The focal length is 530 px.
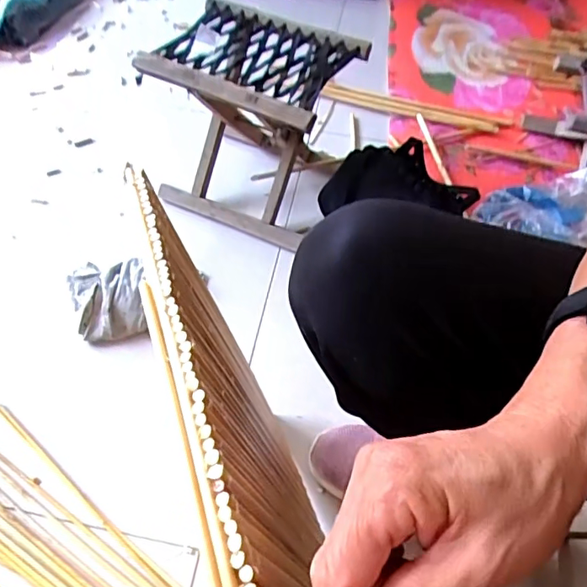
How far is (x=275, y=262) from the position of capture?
0.893 metres

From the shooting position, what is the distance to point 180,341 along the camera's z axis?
11.52 inches

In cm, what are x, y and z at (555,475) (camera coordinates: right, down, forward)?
(10.2, 7.1, 20.8)

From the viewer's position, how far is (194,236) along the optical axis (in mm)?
923

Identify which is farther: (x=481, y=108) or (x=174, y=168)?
(x=481, y=108)

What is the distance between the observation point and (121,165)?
3.121ft

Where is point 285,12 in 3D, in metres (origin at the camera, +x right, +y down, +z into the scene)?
(-0.019, -0.641, 1.215)

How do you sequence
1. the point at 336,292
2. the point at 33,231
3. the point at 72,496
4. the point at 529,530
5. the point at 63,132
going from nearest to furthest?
the point at 529,530, the point at 336,292, the point at 72,496, the point at 33,231, the point at 63,132

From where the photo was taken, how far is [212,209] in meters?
0.895

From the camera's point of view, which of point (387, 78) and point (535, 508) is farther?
point (387, 78)

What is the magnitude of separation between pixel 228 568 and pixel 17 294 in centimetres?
71.4

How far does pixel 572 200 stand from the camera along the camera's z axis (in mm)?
905

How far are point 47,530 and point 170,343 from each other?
1.513ft

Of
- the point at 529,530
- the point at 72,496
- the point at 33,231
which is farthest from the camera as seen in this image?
the point at 33,231

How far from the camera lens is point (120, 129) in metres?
1.002

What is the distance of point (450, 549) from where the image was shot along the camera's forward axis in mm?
197

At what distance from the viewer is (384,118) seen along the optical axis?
113.2 centimetres

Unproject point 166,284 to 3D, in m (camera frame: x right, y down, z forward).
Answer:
(-0.077, -0.006, 0.322)

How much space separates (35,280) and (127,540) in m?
0.420

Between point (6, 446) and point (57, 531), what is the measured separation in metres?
0.132

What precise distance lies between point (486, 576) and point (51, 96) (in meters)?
1.150

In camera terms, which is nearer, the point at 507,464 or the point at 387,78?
the point at 507,464

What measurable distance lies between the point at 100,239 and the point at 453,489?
76.7cm
